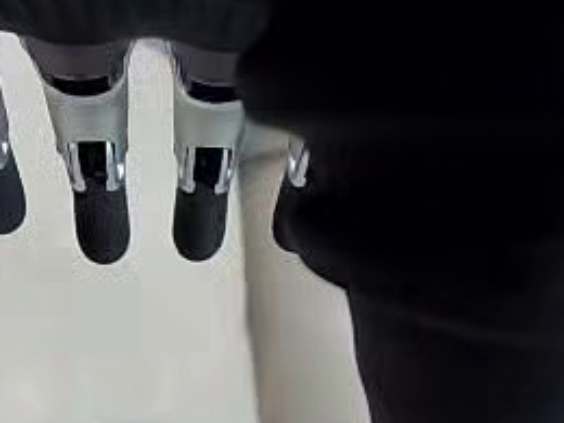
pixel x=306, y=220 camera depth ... 6.6 centimetres
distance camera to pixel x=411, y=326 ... 6.0 centimetres
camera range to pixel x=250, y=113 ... 6.9 centimetres
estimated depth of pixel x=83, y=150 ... 16.4 centimetres
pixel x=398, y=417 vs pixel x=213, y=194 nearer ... pixel x=398, y=417
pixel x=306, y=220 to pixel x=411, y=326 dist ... 1.5 centimetres
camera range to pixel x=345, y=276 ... 6.3 centimetres
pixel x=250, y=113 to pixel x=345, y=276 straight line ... 1.9 centimetres
